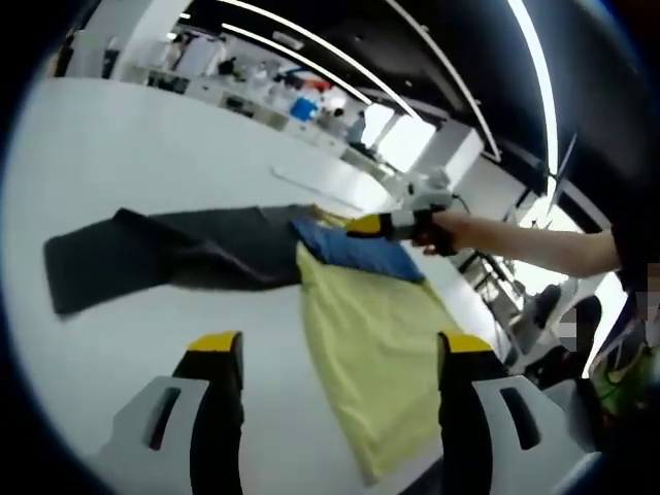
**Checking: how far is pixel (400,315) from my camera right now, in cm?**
31.4 centimetres.

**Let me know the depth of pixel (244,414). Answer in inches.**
4.2 inches.

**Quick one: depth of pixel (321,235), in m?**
0.357 metres.

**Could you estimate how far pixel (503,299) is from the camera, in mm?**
1836 millimetres.

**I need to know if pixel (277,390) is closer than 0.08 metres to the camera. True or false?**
False.

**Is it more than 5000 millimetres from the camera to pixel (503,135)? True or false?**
False.

